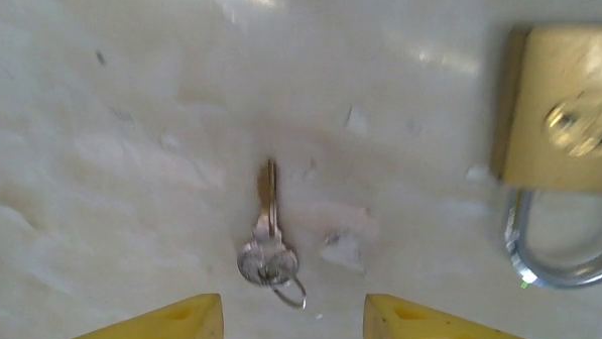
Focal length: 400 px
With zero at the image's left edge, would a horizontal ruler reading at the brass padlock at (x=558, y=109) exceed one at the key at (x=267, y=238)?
Yes

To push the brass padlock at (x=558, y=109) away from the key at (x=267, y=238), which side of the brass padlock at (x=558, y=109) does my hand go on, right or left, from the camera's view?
Left

